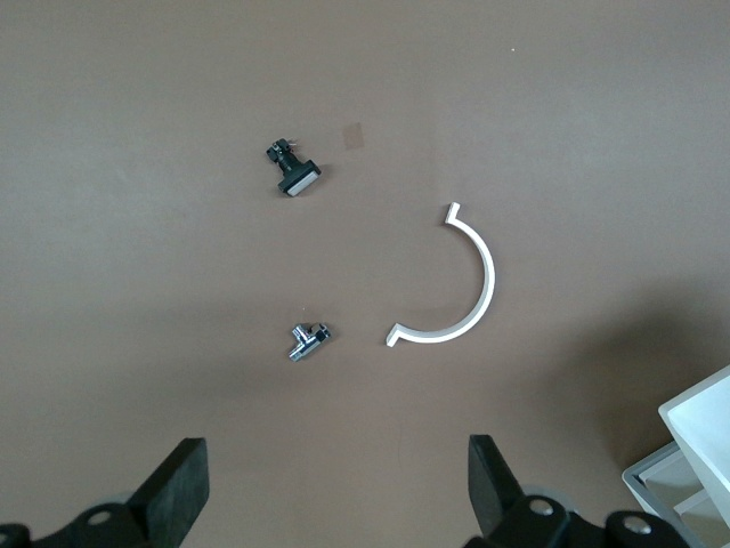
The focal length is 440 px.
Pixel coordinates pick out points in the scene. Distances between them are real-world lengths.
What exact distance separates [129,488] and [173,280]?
0.300m

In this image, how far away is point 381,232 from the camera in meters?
0.551

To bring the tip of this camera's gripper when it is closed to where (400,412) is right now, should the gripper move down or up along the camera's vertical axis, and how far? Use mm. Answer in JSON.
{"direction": "down", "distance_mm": 114}

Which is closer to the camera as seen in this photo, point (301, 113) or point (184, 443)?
point (184, 443)

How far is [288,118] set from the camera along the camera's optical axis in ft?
1.757

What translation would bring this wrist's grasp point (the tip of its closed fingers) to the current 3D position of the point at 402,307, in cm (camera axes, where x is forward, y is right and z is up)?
(39.9, 5.3, 2.6)

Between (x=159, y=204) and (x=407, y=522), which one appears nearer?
(x=159, y=204)

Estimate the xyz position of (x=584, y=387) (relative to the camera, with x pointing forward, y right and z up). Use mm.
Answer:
(571, 281, -141)

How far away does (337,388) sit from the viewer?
58.0 centimetres

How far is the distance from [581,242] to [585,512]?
36.5 centimetres

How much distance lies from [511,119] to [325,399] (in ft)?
1.381

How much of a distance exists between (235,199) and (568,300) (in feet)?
1.435

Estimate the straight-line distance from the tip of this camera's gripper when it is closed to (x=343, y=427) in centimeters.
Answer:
44.4

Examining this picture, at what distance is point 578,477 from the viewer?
1.927 feet

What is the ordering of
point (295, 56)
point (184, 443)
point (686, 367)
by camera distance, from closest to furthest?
point (184, 443), point (295, 56), point (686, 367)

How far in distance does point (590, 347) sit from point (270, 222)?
0.436m

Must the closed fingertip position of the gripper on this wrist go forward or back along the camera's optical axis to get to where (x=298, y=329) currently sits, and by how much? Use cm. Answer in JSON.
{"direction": "forward", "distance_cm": 39.6}

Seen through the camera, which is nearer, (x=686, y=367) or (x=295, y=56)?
(x=295, y=56)

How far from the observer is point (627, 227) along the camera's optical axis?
0.542m

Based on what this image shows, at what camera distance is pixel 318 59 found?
0.526 metres

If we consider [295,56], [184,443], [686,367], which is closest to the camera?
[184,443]

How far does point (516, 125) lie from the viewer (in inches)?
20.85

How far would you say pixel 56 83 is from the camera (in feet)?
1.763

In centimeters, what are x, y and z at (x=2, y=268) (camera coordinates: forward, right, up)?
(57.0, -47.5, 1.3)

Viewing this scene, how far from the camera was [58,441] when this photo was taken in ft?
1.964

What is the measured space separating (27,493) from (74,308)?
27.4cm

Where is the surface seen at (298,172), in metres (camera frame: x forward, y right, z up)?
(0.513, -0.082, 0.123)
